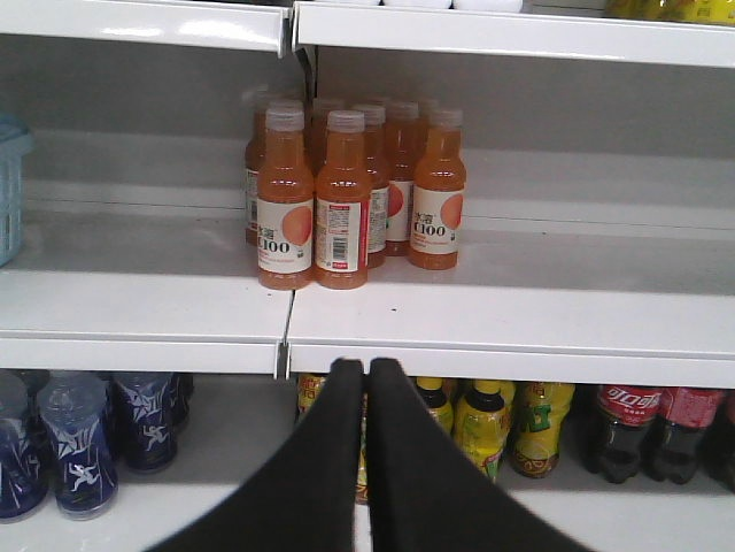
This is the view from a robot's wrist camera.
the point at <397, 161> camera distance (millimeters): 710
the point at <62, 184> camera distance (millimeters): 827
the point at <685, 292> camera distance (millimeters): 706
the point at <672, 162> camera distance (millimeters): 846
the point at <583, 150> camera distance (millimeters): 835
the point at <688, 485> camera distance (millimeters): 808
